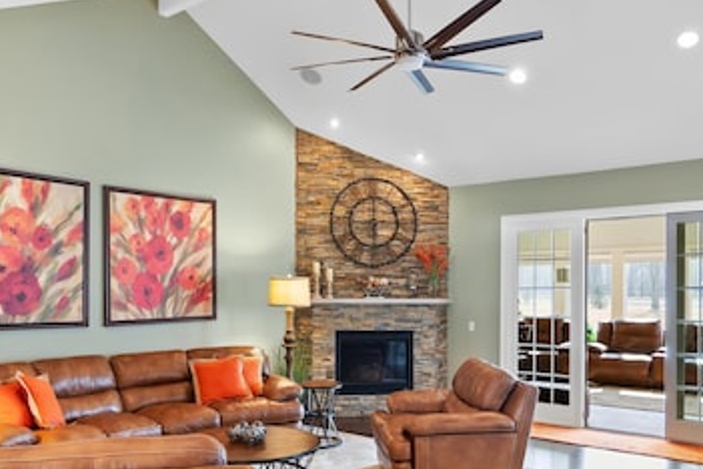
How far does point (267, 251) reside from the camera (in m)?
7.35

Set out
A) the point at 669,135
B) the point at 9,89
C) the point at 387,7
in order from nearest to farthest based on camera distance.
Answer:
the point at 387,7 < the point at 9,89 < the point at 669,135

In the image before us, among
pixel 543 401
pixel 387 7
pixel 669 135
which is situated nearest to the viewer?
pixel 387 7

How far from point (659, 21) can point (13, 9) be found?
4.91 metres

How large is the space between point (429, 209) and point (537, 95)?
2.44 meters

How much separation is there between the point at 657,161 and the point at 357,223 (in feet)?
10.9

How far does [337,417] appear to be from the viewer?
7427 millimetres

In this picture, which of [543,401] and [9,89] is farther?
[543,401]

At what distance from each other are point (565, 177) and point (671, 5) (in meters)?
2.73

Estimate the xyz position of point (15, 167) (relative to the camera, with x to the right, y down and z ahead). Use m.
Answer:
(-2.66, -0.52, 5.22)

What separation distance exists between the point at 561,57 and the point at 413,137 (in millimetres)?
2064

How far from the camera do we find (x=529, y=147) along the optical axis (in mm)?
6919

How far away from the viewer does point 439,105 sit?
21.6 ft

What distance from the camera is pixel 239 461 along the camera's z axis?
3.65 metres

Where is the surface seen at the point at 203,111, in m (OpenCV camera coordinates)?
(-1.50, -1.23, 6.74)

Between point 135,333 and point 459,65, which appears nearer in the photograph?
point 459,65

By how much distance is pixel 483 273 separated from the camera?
25.9 feet

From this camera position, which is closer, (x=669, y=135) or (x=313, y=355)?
(x=669, y=135)

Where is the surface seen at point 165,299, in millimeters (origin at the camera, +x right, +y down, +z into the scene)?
(-1791, 637, 6239)

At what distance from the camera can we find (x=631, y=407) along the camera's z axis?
27.2 feet

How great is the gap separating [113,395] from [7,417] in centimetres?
105

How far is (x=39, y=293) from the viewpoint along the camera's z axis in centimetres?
530

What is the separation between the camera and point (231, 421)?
207 inches
